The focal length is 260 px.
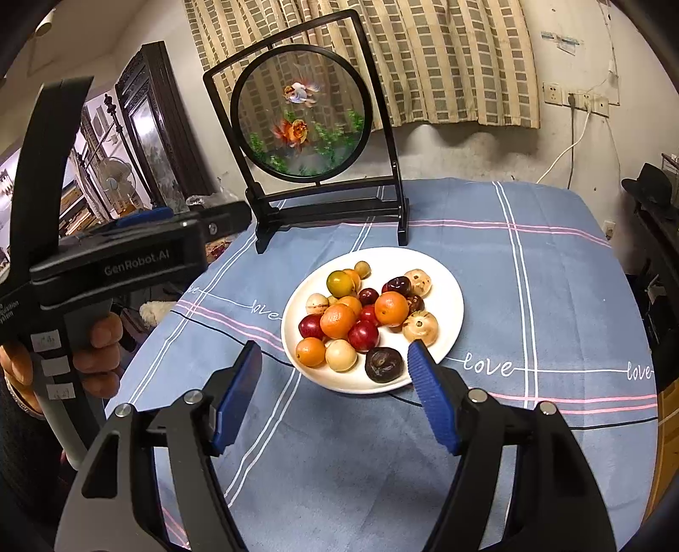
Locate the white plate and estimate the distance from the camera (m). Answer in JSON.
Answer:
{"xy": [449, 280], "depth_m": 0.345}

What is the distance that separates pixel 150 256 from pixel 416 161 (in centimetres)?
116.1

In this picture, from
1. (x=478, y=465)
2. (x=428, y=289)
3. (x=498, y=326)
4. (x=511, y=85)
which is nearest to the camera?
(x=478, y=465)

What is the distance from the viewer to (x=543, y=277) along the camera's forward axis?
12.10 inches

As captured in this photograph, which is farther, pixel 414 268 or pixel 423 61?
pixel 423 61

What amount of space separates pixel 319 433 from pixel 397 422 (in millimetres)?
92

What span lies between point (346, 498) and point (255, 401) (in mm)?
181

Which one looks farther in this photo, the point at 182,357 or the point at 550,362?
the point at 182,357

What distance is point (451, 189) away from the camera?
557 millimetres

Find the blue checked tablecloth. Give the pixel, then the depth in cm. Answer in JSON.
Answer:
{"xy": [530, 297], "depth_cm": 29.8}

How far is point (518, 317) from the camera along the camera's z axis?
0.287m

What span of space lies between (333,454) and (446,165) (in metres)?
1.121

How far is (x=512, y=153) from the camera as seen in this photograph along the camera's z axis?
802mm

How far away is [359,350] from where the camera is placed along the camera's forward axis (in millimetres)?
317

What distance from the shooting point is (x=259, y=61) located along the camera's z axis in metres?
0.355

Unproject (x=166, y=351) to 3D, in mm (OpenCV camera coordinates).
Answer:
(-340, 148, 429)

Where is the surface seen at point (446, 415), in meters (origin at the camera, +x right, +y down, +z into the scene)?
(0.035, 0.044, 0.070)

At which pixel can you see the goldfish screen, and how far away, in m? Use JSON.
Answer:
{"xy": [303, 114], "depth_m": 0.428}

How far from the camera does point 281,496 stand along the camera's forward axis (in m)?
0.211

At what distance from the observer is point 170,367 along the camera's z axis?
15.72 inches
